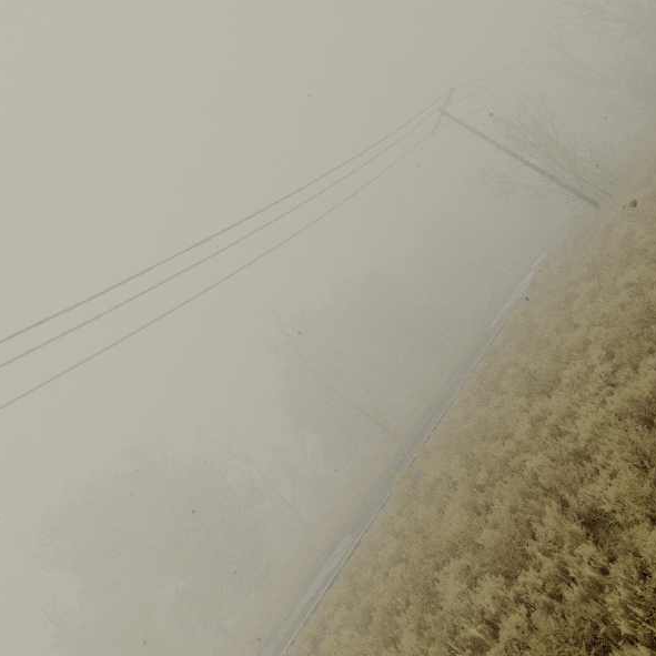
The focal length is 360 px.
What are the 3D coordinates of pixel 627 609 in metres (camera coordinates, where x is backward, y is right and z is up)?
(-3.61, 3.16, -2.97)

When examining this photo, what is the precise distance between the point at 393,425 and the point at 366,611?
2718 centimetres

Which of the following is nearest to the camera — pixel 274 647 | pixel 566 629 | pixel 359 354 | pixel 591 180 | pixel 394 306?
pixel 566 629

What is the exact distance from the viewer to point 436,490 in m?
10.9

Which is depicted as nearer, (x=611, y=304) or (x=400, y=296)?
(x=611, y=304)

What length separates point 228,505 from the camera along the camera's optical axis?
3456 centimetres

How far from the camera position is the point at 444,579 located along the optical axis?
6.82m

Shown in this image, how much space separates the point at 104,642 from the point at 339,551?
18972 millimetres

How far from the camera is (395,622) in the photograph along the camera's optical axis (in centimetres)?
742

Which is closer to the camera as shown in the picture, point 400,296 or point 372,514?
point 372,514

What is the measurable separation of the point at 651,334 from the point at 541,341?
4922mm

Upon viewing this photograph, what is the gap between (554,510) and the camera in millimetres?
5177

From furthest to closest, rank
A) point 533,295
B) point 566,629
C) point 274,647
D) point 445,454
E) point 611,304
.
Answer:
point 533,295
point 274,647
point 445,454
point 611,304
point 566,629

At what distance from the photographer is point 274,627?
16.5 metres

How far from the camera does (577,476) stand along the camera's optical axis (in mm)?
5358

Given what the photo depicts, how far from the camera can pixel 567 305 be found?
43.8ft

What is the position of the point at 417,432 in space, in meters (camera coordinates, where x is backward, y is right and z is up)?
(-20.81, 5.36, -6.20)

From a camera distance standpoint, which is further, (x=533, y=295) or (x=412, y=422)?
(x=412, y=422)

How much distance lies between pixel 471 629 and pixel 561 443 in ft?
12.5
